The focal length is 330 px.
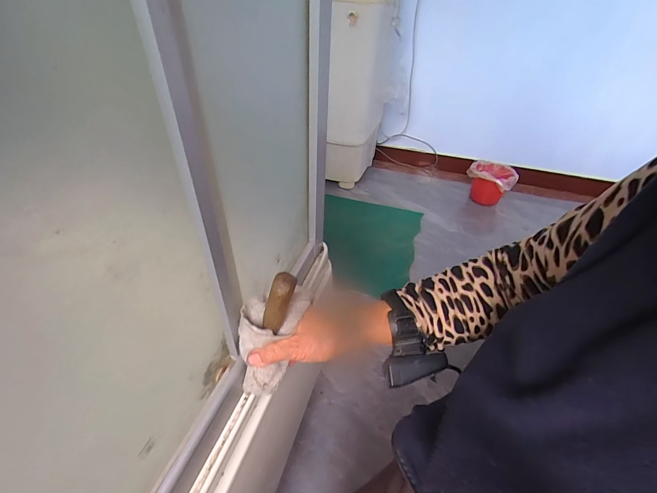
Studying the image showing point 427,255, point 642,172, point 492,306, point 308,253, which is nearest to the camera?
point 642,172

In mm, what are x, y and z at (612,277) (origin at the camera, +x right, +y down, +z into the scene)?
(157, 17, 181)

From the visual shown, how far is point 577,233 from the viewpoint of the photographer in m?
0.258

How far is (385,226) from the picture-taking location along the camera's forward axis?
4.818 feet

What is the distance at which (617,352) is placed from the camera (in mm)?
177

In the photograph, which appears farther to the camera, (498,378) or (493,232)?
(493,232)

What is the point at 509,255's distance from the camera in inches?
13.65

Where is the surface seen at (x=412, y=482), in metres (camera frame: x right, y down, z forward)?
(0.086, 0.242, 0.334)

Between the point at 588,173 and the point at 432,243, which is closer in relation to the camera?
the point at 432,243

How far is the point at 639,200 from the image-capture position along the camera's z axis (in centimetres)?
17.5

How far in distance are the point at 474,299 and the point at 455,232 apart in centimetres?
120.3

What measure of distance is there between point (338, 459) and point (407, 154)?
1610mm

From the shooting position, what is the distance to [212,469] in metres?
0.349

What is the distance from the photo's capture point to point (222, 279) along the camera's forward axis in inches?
12.45

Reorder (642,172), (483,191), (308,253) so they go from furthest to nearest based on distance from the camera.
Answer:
(483,191)
(308,253)
(642,172)

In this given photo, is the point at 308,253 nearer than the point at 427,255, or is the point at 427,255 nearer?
the point at 308,253

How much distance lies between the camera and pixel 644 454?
162 millimetres

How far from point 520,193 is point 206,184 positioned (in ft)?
5.908

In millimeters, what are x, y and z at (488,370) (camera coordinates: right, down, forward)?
(129, 100, 263)

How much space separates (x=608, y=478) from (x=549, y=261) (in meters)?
0.163

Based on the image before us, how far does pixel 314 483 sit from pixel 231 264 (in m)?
0.644

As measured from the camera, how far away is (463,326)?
14.12 inches

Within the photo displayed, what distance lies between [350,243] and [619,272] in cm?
121.8
